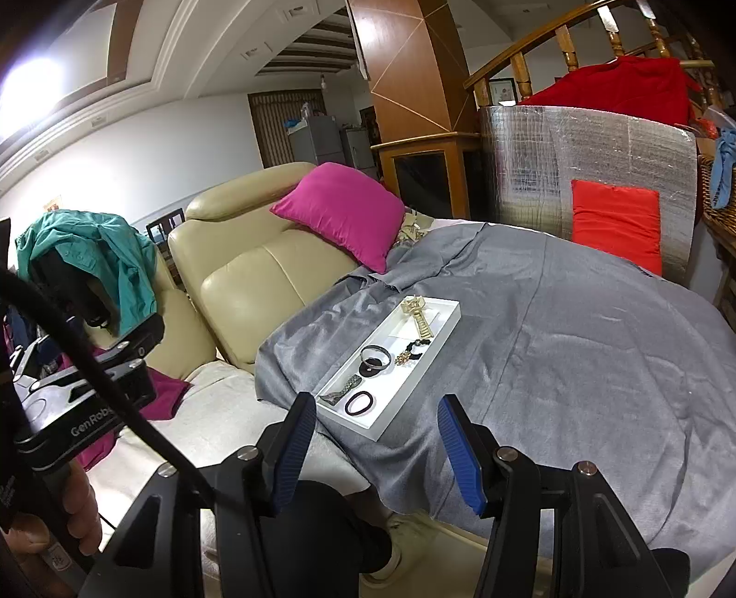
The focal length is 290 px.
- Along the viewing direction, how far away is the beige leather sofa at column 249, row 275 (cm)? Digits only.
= 76.0
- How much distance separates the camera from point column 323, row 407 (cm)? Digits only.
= 45.7
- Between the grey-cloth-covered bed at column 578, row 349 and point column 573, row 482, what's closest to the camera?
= point column 573, row 482
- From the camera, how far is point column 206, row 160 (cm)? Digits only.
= 343.0
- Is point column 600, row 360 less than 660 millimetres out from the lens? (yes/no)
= yes
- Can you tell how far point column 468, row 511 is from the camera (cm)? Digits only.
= 33.2
